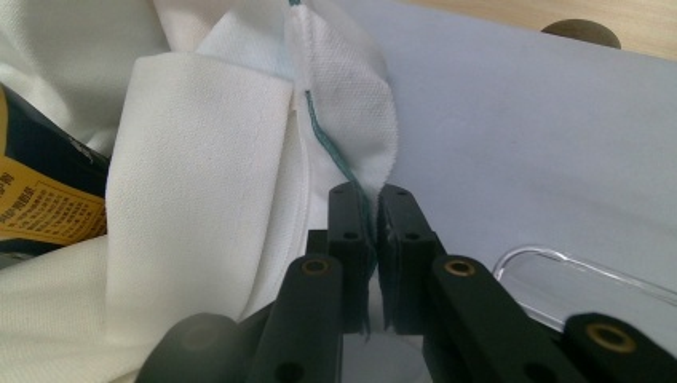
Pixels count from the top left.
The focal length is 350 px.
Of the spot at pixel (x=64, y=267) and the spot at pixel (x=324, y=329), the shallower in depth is the spot at pixel (x=324, y=329).
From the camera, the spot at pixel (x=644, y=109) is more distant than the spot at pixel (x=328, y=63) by 0.09m.
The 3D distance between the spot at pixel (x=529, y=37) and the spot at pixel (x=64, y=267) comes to 0.27m.
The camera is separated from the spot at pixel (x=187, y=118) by 0.14m.
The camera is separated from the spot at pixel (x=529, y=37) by 0.21m.
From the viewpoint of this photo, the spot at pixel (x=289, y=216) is 0.14m away.
